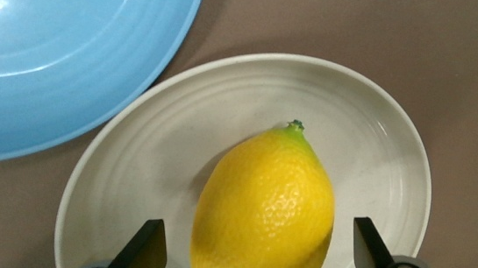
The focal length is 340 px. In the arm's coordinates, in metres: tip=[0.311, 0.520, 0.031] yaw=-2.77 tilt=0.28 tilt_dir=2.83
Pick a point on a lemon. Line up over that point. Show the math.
Lemon: at (263, 220)
Going straight down, the gripper lands at: (260, 224)
Error right in the picture ≈ -0.002 m
Error up in the picture ≈ 0.022 m
Picture right, in the arm's axes = (cos(yaw), sin(yaw)) = (cos(-2.77), sin(-2.77)) = (-0.932, -0.363)
Picture up, in the arm's axes = (-sin(yaw), cos(yaw)) = (0.363, -0.932)
Move = error right · picture right + error up · picture up = -0.002 · (-0.932, -0.363) + 0.022 · (0.363, -0.932) = (0.010, -0.020) m
New position = tip + move = (0.311, 0.520) + (0.010, -0.020) = (0.321, 0.500) m
Distance to move = √(0.010² + (-0.020)²) = 0.022 m
Already lined up (within 0.02 m)? 0.022 ≥ 0.02, so no
